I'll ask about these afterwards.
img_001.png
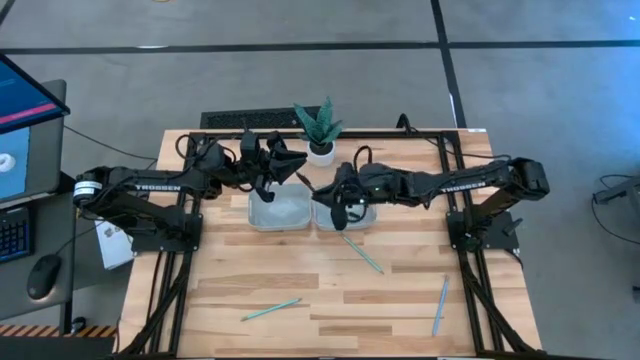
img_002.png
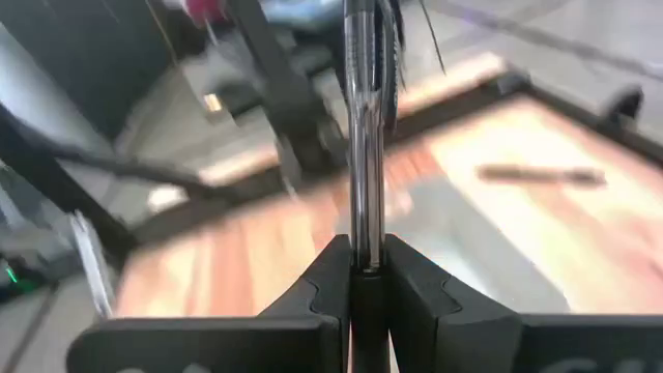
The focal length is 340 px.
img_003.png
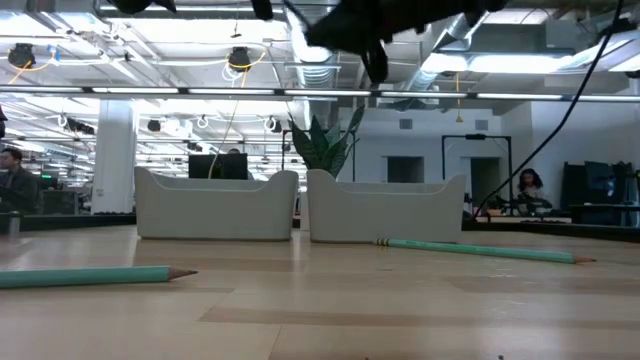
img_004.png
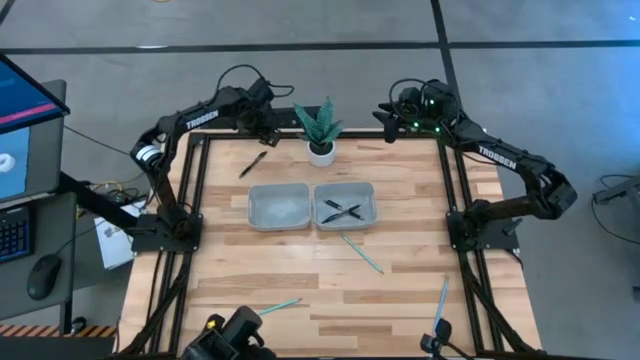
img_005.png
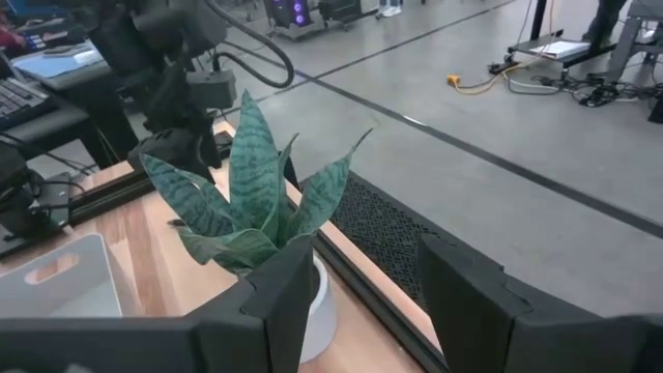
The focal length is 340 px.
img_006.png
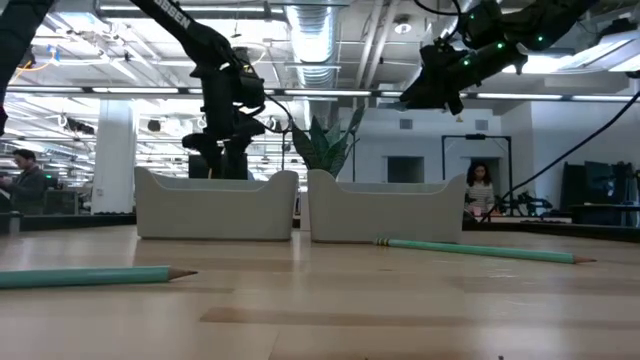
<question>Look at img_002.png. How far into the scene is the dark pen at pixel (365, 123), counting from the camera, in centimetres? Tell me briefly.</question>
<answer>8.8 centimetres.</answer>
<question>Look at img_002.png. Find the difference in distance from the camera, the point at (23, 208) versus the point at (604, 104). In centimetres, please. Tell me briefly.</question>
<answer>My estimate is 139.7 centimetres.</answer>
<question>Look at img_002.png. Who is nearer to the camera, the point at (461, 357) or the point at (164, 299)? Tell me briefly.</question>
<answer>I'd say the point at (461, 357).</answer>
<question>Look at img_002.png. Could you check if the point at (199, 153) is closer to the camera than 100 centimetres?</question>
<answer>no</answer>
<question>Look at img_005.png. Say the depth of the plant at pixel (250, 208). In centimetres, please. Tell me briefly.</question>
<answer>Depth: 30.8 centimetres.</answer>
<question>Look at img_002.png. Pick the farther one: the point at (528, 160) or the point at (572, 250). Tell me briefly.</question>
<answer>The point at (528, 160) is further.</answer>
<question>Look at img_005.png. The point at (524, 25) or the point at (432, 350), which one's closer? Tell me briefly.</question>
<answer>It looks like the point at (432, 350) is nearer.</answer>
